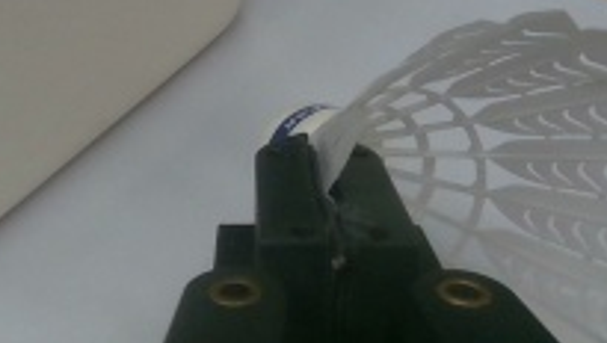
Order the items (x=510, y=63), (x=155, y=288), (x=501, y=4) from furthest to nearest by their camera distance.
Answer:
(x=501, y=4)
(x=155, y=288)
(x=510, y=63)

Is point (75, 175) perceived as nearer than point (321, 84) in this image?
Yes

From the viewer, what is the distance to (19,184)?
0.261m

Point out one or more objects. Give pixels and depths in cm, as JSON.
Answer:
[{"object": "shuttlecock", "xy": [525, 143], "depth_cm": 14.2}]

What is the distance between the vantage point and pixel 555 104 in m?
0.137

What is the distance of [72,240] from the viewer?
10.53 inches

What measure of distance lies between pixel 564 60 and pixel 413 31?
206 mm

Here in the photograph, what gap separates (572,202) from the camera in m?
0.139

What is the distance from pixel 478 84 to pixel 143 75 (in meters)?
0.185

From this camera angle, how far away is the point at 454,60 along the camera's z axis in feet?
0.439

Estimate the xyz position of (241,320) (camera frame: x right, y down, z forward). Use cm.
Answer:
(-0.7, 1.6, 6.8)

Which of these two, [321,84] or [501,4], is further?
[501,4]

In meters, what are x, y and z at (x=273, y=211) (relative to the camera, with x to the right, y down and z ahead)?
(-0.004, 0.005, 0.088)

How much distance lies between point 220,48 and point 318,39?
50 millimetres

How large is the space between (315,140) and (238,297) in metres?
0.055

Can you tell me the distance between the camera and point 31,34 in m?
0.220

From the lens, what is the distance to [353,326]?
7.9 centimetres

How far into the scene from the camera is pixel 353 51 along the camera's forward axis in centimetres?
32.2
